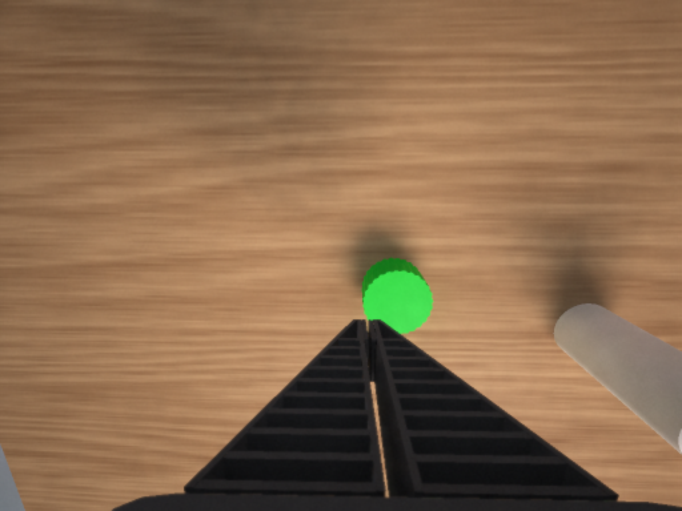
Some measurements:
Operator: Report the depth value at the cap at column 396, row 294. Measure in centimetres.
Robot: ~17.2 cm.
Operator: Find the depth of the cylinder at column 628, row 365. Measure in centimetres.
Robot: ~14.8 cm.
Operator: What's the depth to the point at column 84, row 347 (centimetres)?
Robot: ~21.8 cm.
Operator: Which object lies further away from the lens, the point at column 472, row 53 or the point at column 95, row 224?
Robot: The point at column 95, row 224.
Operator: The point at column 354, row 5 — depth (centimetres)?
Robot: ~15.7 cm.
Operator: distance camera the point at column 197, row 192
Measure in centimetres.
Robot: ~18.5 cm.
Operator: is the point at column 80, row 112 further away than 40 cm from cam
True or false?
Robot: False.
